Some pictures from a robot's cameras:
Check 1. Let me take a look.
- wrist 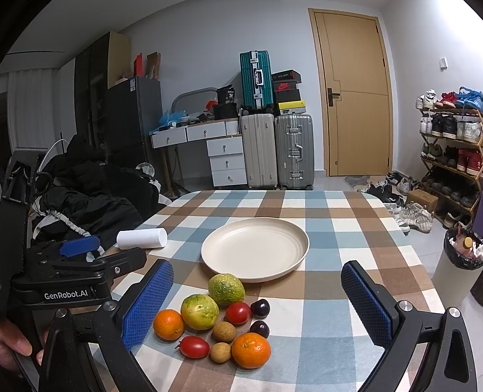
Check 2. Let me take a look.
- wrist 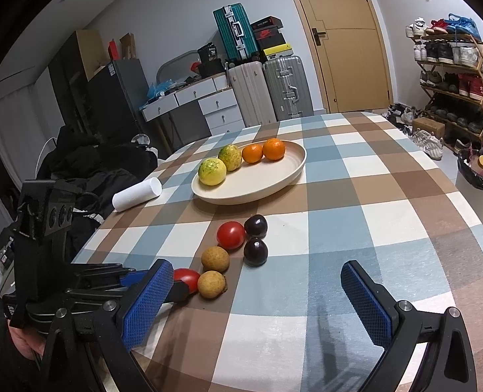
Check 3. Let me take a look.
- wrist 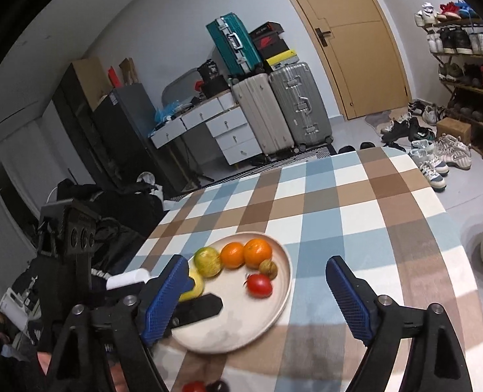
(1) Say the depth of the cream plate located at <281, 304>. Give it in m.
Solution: 0.22 metres
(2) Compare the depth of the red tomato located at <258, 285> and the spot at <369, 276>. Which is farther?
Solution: the red tomato located at <258, 285>
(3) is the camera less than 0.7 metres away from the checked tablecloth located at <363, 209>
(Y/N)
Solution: Y
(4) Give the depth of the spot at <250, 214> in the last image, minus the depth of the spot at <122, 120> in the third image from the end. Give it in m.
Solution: -1.64 metres
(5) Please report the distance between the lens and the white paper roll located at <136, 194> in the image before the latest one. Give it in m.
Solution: 0.42 metres
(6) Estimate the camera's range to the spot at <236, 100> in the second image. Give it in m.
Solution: 1.80 metres
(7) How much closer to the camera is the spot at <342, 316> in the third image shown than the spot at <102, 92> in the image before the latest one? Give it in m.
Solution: 1.64 metres
